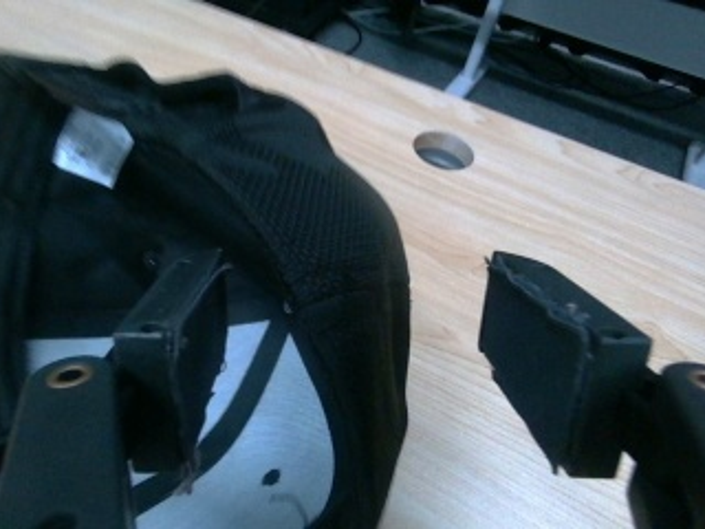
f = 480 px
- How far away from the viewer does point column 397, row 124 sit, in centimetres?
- around 41.3 centimeters
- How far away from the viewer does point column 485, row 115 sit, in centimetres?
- around 44.3 centimeters
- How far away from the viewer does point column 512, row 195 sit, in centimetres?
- around 37.7 centimeters
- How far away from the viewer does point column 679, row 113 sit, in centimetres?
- around 178.9 centimeters
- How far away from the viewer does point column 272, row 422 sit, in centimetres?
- around 22.7 centimeters
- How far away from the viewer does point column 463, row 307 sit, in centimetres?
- around 29.9 centimeters
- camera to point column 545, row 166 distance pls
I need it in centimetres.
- around 40.8 centimeters
